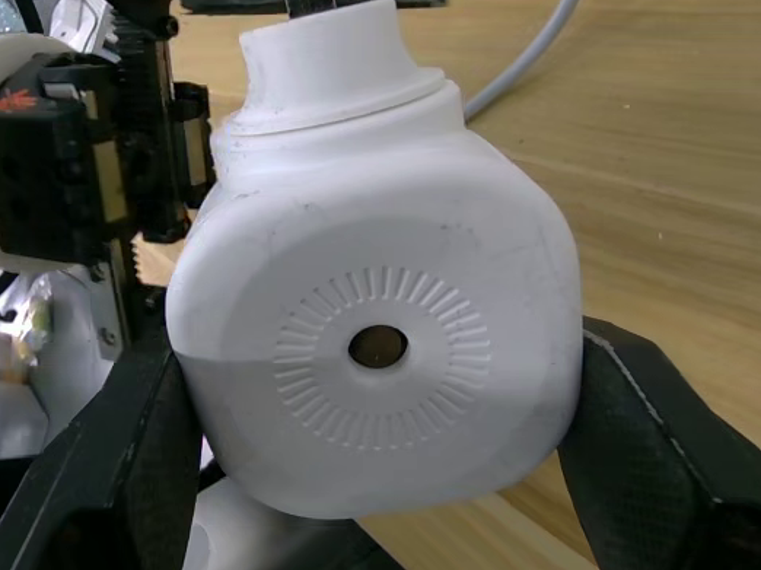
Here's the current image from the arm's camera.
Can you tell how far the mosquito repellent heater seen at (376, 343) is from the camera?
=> 0.080 m
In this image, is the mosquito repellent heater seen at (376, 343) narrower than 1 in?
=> no
